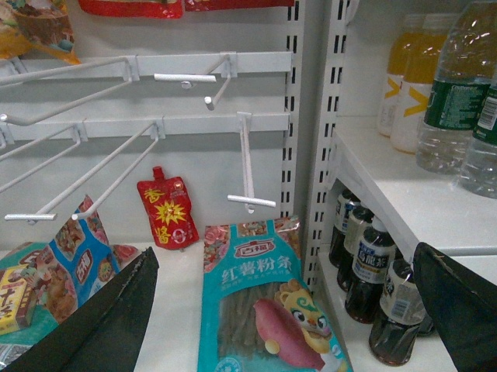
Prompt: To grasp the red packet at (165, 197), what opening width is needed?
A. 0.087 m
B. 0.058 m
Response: A

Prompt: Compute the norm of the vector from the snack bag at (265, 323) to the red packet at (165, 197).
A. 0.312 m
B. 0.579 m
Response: A

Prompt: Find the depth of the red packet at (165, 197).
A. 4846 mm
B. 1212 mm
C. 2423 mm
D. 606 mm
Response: D

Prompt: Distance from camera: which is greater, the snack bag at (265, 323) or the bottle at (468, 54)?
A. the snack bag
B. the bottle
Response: A

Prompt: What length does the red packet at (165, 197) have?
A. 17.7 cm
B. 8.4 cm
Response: A

